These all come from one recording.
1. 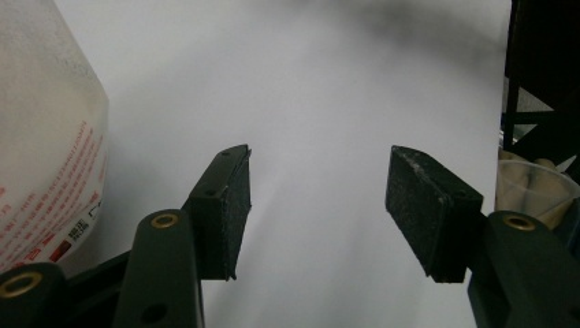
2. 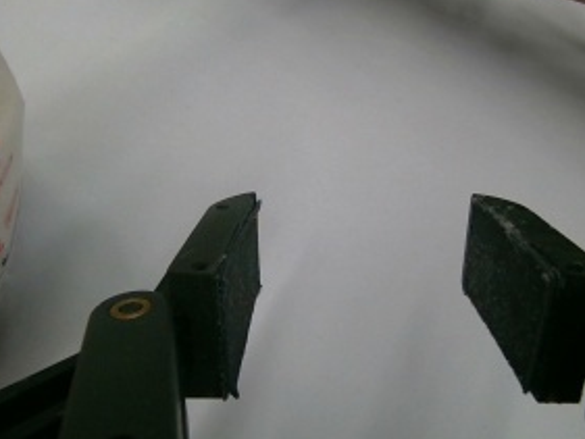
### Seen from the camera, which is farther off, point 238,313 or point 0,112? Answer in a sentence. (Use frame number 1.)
Point 238,313 is the more distant one.

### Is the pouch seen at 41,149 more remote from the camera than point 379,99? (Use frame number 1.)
No.

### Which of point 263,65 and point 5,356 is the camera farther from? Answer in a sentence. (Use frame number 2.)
Point 263,65 is further away.

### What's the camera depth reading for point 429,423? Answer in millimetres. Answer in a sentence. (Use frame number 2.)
That's 172mm.

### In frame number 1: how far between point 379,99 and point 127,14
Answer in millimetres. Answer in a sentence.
That's roughly 197mm.

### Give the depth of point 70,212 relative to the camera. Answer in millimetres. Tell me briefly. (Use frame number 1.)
Roughly 106mm from the viewpoint.

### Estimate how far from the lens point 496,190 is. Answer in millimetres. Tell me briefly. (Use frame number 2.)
About 236mm.

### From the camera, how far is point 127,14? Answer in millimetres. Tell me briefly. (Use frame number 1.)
Looks like 207mm.

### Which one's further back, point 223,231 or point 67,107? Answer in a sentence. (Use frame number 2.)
Point 67,107, it's more distant.

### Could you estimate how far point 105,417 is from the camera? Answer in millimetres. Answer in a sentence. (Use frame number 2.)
I'd estimate 52mm.

